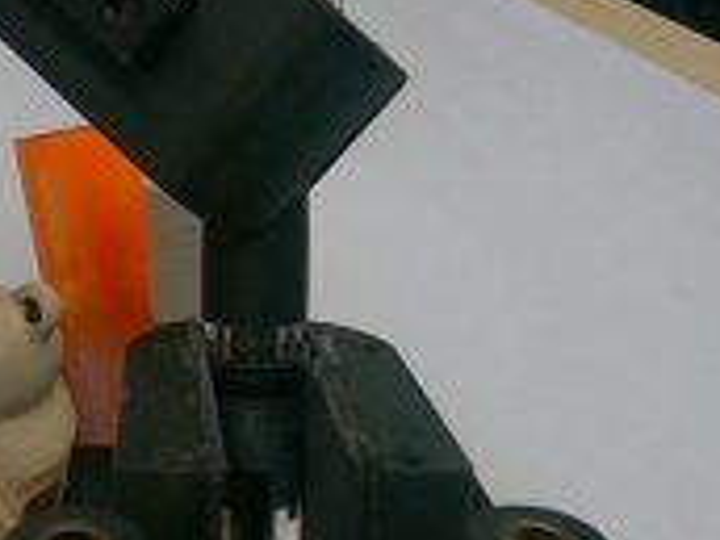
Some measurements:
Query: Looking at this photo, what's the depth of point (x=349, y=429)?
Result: Approximately 3.2 in.
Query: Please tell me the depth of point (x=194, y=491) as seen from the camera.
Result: 2.8 in from the camera.
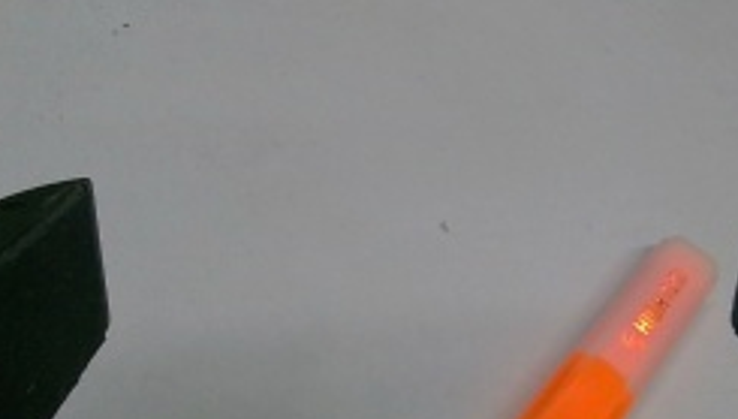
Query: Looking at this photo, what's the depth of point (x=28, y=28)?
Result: Approximately 11.0 in.
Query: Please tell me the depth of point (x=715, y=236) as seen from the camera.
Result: 11.1 in from the camera.
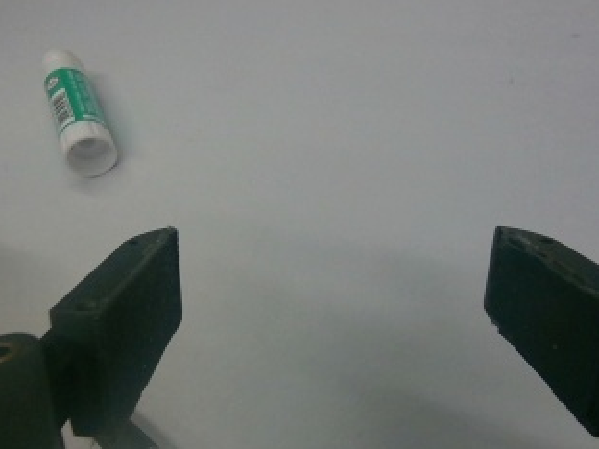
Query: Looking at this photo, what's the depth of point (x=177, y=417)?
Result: Approximately 5.6 in.
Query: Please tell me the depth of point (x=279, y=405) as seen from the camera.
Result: 5.5 in from the camera.
